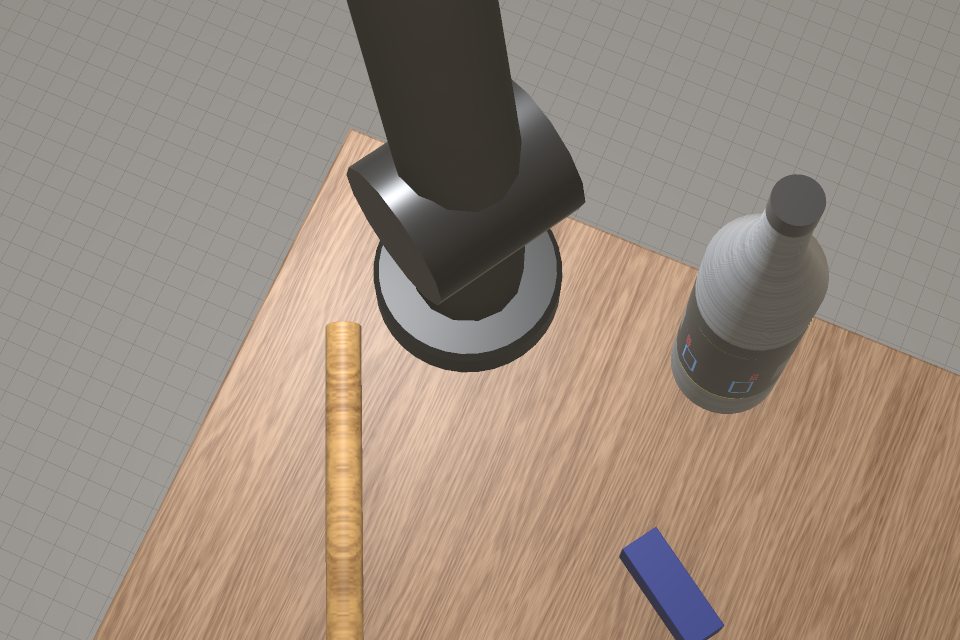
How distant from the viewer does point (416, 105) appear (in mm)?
925

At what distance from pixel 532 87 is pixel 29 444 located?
699 mm

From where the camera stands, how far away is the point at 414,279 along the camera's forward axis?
3.569ft

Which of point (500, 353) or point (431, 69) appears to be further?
point (500, 353)

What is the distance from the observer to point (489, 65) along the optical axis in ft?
3.020

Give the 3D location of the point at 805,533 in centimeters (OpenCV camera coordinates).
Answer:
(22.1, 14.5, 118.8)

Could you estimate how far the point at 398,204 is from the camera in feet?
3.338

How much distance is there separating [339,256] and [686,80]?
89.4 cm

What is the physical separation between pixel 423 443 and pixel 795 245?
0.347m

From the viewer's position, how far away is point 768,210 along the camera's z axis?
3.110ft

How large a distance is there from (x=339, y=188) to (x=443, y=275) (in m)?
0.258

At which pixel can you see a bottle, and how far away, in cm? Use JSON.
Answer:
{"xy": [752, 300], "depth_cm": 102.0}

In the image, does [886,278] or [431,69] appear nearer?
[431,69]

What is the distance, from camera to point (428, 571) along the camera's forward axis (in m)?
1.181

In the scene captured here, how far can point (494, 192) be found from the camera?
1.018 m

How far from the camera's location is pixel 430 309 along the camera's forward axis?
1202 mm

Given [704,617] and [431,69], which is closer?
[431,69]

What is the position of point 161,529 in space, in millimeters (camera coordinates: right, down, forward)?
(-217, 142, 1190)
